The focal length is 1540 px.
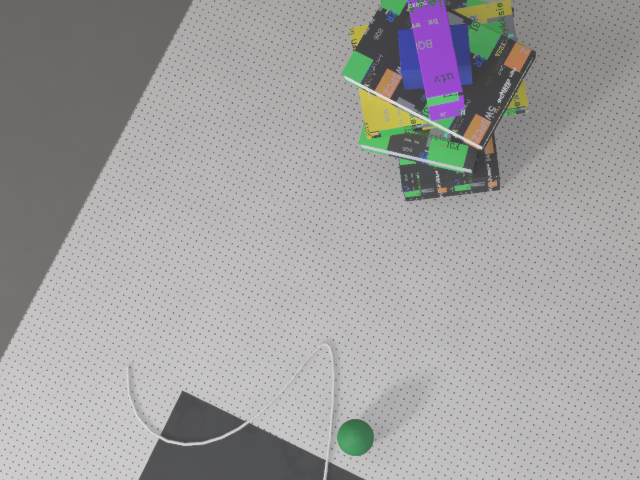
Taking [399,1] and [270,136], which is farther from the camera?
[270,136]

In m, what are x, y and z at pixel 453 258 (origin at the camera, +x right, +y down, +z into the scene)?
(0.158, 0.022, 1.828)

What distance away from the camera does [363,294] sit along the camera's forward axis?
1.83 m

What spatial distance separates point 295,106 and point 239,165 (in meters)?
0.10

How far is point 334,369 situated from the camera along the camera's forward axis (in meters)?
1.82

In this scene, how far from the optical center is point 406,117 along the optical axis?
173.0 cm

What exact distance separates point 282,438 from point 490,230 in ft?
1.14

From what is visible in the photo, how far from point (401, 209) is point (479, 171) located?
0.414ft

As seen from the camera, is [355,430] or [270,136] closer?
[355,430]

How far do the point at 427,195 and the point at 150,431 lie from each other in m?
0.43

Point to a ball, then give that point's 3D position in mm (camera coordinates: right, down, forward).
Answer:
[355,437], at (41, 226, 1762)

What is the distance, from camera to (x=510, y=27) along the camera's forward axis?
173.4 centimetres

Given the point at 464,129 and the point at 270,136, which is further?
the point at 270,136

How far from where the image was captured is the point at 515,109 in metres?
1.72

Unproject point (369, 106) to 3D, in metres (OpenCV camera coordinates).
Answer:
(0.056, -0.150, 1.737)

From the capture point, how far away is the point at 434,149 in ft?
5.73

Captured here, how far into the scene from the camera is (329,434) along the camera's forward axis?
1.80 m

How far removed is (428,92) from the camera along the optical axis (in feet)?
5.05
